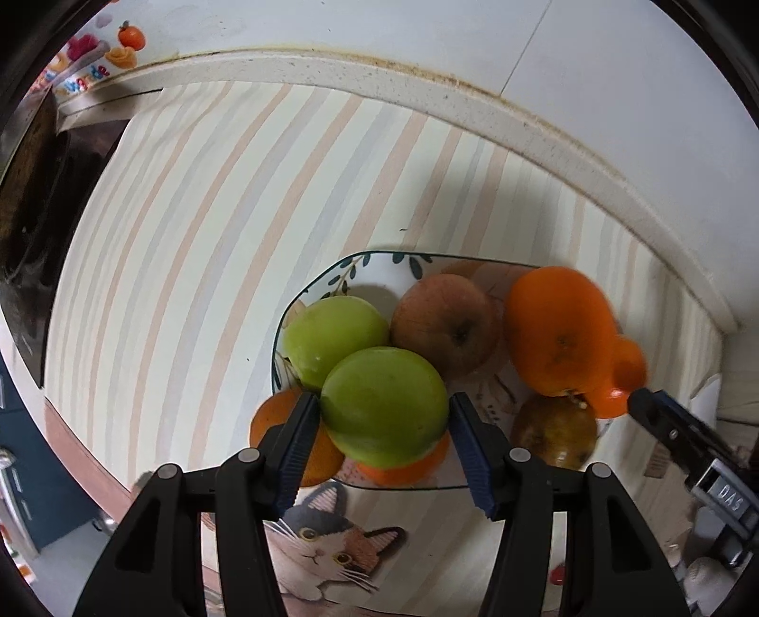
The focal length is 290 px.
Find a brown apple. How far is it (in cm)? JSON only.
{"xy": [446, 327], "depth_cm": 14.0}
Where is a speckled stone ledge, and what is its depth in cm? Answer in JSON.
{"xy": [427, 90], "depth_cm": 19.1}
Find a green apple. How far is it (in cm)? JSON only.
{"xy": [384, 410], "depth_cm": 9.6}
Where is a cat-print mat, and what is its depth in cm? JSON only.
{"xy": [331, 545], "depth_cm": 19.4}
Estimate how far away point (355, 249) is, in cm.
21.1
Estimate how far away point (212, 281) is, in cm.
20.4
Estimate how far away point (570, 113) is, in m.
0.154
